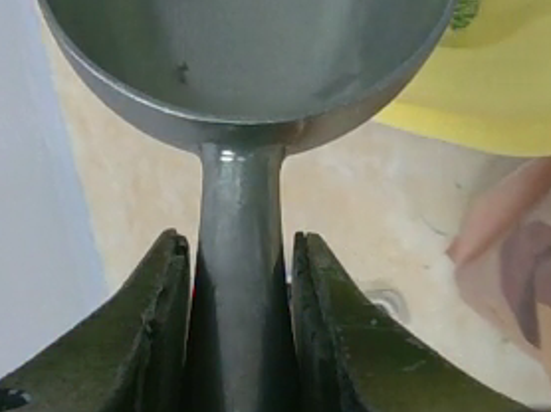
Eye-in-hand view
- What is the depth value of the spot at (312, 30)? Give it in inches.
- 7 in
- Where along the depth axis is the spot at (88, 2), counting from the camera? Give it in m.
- 0.15 m
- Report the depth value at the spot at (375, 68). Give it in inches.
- 6 in
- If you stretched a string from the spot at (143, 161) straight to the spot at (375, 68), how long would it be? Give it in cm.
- 43 cm
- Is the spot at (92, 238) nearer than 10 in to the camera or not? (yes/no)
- No
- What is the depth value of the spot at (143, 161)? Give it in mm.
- 569 mm
